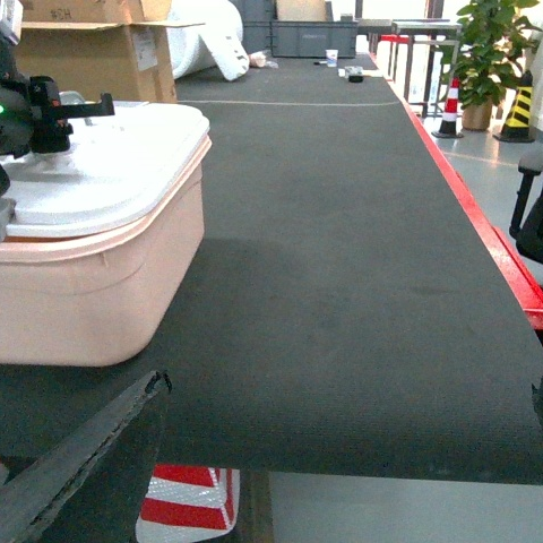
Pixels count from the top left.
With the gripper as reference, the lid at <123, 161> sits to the left.
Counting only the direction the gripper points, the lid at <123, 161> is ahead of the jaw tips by 34.4 cm.
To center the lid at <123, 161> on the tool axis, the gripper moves 18.4 cm left and 4.4 cm down.
